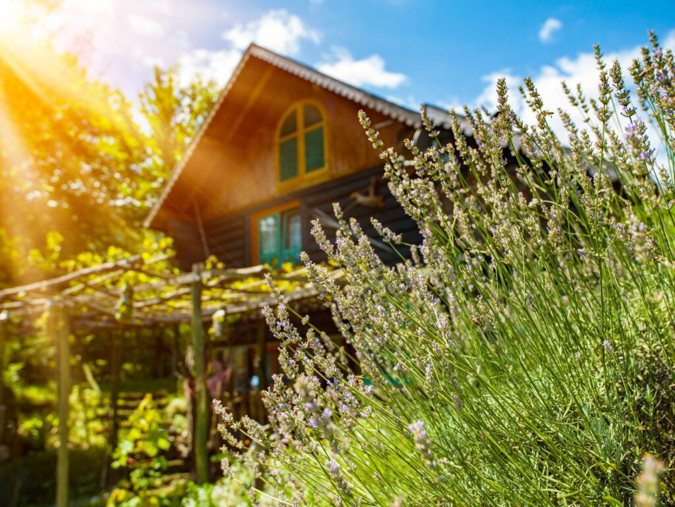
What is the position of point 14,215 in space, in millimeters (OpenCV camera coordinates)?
(-10495, -1230, 16219)

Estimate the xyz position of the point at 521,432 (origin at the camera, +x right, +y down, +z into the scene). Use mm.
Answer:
(531, 514, 1439)

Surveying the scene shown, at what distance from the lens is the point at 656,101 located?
5.09 ft

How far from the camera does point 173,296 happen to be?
6395 mm

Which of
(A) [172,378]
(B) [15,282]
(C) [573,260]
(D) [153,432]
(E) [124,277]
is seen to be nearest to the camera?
(C) [573,260]

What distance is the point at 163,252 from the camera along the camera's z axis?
49.4ft

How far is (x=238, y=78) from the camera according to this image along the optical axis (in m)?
9.62

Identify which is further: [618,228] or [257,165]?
[257,165]

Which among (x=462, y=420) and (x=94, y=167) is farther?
(x=94, y=167)

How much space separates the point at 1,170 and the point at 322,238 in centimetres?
1811

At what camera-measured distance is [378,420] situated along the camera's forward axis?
64.9 inches

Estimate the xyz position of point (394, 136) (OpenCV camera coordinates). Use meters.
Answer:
(0.90, -1.83, 7.86)

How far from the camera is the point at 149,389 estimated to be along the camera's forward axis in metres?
17.4

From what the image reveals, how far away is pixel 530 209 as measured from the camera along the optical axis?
1.83m

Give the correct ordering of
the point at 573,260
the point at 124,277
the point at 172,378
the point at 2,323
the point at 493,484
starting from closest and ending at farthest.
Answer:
the point at 493,484 < the point at 573,260 < the point at 2,323 < the point at 124,277 < the point at 172,378

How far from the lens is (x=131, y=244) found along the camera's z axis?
19062mm

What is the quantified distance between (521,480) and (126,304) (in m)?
5.28

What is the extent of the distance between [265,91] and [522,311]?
364 inches

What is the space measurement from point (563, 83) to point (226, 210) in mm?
9464

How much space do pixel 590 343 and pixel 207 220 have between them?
413 inches

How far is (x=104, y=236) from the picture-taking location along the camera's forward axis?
18094mm

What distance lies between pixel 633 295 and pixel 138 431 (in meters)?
5.46

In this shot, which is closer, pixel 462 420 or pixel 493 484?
pixel 493 484
